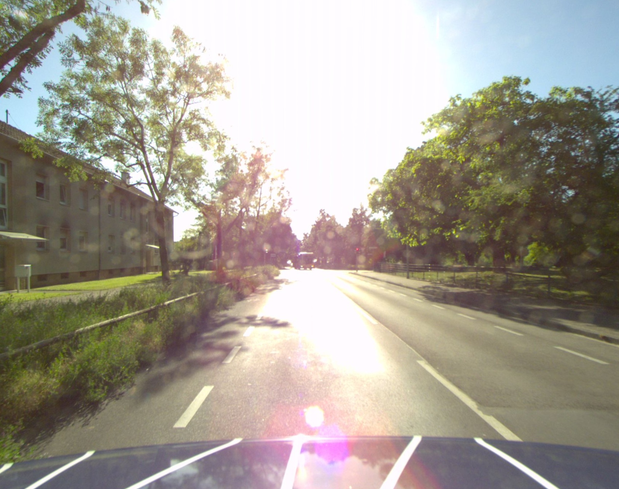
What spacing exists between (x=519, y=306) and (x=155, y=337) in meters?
11.5

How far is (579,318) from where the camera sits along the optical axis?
9.68 meters

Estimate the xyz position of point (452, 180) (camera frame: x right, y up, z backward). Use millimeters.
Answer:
(7846, 3471, -19688)

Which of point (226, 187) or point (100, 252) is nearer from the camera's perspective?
point (226, 187)

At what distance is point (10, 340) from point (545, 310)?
13.1 metres

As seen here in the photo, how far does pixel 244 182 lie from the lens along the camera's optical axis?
21.6m

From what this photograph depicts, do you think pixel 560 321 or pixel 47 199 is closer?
pixel 560 321

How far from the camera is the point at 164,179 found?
14.7 meters

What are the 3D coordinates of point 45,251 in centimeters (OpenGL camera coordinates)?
(-1461, -42, -1881)

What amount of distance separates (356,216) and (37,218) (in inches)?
2617

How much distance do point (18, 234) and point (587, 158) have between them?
935 inches

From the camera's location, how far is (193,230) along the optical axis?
7254 centimetres

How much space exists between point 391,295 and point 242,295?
696cm

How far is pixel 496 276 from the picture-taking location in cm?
2083

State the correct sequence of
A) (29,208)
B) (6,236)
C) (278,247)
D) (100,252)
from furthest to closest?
(278,247), (100,252), (29,208), (6,236)

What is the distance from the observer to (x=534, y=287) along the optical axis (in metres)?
15.4

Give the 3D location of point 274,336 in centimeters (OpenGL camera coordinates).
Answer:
(-79, -205, -764)

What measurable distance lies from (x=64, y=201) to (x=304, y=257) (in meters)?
52.4

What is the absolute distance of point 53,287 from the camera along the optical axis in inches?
740

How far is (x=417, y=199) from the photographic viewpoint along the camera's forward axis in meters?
22.9

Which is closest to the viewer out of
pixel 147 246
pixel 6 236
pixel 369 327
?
pixel 369 327

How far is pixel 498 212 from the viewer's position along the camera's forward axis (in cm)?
1391
